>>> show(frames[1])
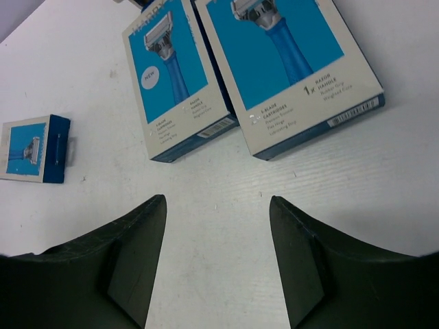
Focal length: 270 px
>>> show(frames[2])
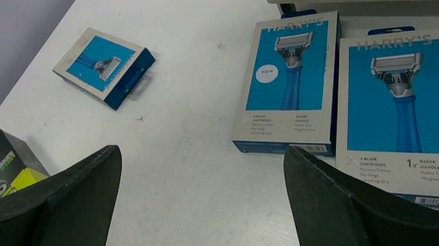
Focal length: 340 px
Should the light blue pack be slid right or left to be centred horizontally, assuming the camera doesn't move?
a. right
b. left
b.
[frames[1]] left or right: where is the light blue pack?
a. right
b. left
a.
